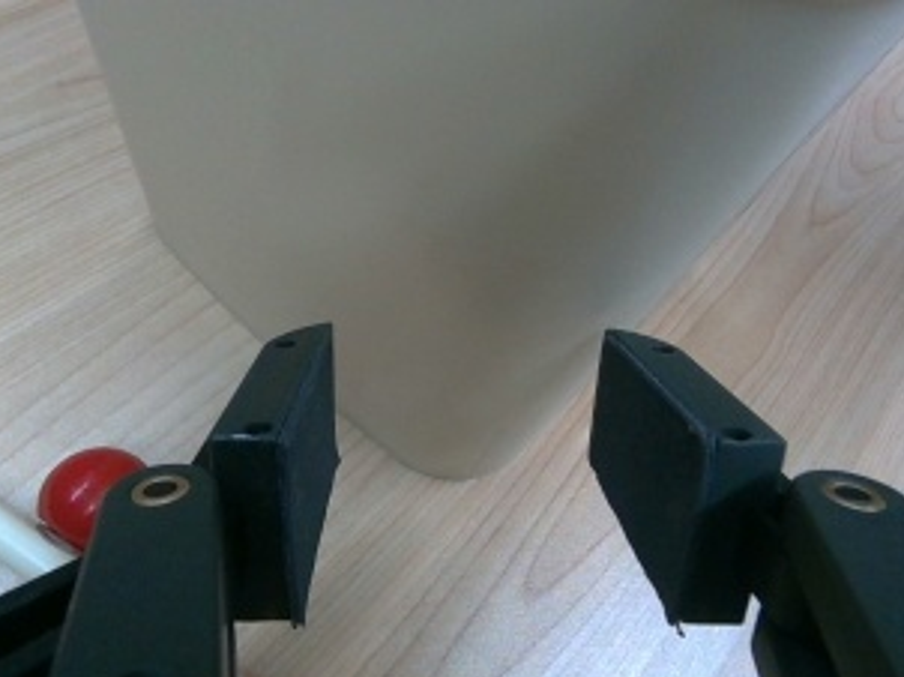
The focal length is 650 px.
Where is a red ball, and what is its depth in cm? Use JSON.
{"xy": [97, 468], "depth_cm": 14.1}
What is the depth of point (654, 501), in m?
0.084
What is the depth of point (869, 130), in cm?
28.3
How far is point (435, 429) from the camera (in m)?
0.152
